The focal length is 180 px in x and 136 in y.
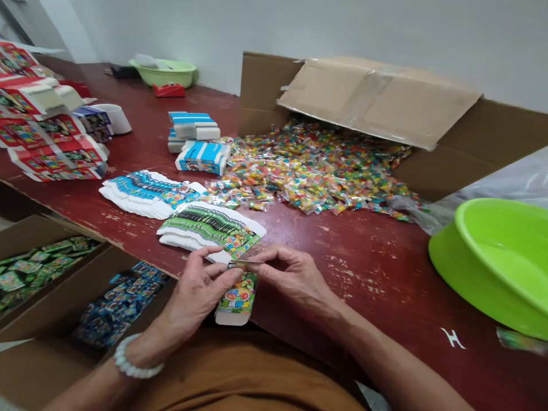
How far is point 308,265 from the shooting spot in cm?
23.8

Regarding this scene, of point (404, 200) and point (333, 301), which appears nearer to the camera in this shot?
point (333, 301)

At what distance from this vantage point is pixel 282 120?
615 mm

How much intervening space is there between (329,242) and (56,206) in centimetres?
62.1

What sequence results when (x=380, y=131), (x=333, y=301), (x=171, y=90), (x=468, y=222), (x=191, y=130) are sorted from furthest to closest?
1. (x=171, y=90)
2. (x=191, y=130)
3. (x=380, y=131)
4. (x=468, y=222)
5. (x=333, y=301)

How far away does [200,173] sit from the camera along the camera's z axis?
51.6 cm

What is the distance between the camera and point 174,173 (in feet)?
1.622

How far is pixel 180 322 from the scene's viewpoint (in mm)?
185

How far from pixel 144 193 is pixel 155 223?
0.098 metres

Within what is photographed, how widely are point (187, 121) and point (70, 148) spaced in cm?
28.6

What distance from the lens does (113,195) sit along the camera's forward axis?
37.0 centimetres

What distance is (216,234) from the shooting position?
34.6 cm

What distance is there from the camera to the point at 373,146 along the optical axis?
59.4 cm

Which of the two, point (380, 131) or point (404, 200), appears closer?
point (380, 131)

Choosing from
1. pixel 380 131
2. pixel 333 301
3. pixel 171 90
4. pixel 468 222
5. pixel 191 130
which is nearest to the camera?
pixel 333 301

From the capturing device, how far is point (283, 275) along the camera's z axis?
9.13 inches

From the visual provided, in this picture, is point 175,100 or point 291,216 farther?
point 175,100

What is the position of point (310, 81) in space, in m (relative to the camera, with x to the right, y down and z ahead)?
(0.090, -0.414, 0.459)

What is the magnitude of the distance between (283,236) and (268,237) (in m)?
0.035

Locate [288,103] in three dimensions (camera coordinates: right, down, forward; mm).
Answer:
(37, -352, 473)

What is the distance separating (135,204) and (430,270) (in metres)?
0.674

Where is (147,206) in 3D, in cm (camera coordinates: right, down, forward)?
(-27.8, 0.5, 37.0)

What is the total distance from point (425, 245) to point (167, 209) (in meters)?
0.626
